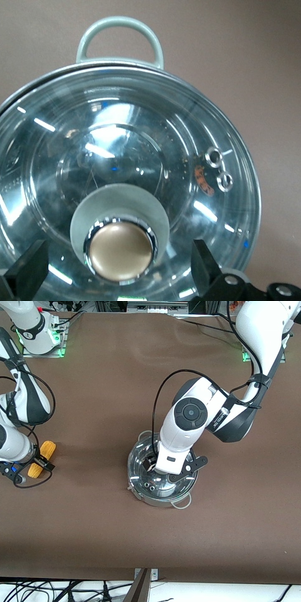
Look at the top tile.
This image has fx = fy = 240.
The distance separating the tan knob at (121, 251) from the fingertips is 0.025 m.
